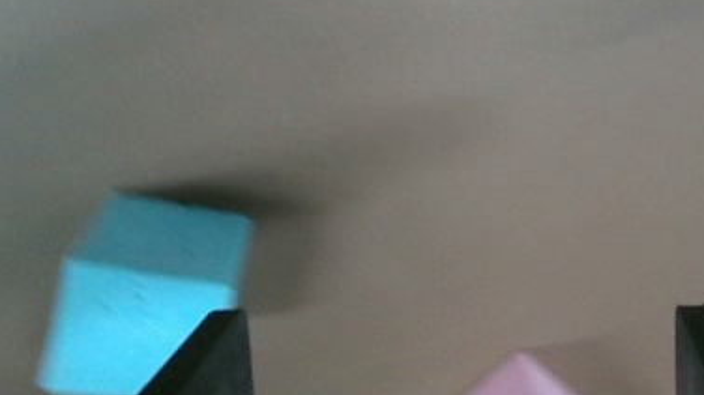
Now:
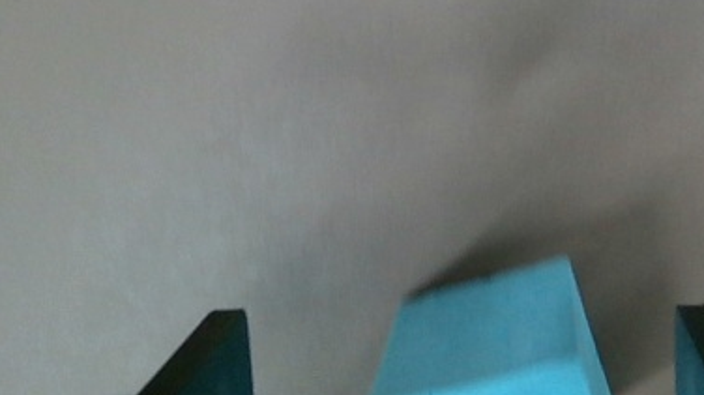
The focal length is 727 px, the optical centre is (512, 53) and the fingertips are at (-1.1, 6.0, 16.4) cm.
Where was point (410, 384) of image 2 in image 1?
[109, 257]
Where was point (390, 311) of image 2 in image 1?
[99, 194]
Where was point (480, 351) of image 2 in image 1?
[171, 256]
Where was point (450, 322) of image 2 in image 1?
[151, 225]
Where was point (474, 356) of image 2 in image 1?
[166, 258]
